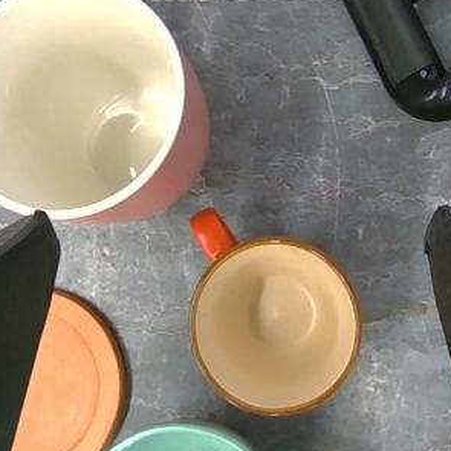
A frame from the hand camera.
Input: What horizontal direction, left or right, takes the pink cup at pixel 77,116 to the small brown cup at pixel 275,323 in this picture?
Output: Right.
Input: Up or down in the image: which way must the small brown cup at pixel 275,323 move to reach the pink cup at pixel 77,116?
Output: Up.
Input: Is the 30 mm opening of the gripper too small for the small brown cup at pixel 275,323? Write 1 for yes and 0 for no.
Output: 1
